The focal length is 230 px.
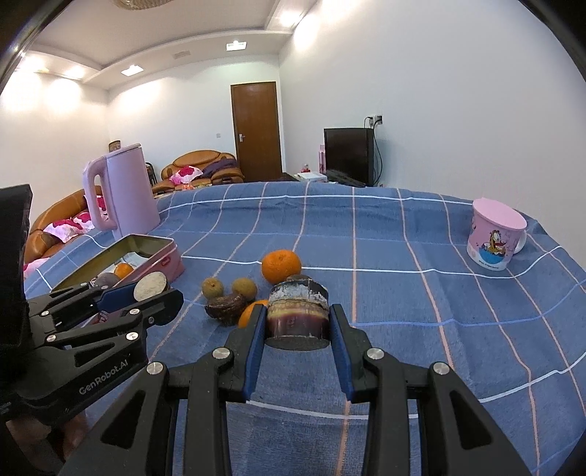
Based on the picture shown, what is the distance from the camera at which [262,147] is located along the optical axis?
4.038 metres

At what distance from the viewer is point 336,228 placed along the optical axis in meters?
0.382

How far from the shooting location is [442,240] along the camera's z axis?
1.077ft

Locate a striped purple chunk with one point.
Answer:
(297, 317)

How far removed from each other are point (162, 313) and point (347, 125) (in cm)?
221.1

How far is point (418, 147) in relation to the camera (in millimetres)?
1131

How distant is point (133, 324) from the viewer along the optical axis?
0.327 feet

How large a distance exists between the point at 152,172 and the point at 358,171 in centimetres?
369.3

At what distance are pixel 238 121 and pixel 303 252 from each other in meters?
4.298

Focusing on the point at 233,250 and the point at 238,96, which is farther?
the point at 238,96

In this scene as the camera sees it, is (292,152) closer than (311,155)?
No

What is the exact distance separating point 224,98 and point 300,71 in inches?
66.13

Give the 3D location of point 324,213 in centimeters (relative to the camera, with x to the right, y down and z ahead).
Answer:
(5.2, -6.9, 39.8)

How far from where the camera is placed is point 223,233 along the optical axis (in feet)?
1.326

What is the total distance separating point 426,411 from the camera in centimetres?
5.2

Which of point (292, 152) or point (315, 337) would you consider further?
point (292, 152)

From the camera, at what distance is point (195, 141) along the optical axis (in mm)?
3566

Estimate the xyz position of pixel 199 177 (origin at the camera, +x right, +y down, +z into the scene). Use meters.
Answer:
(-1.494, -1.162, 3.127)
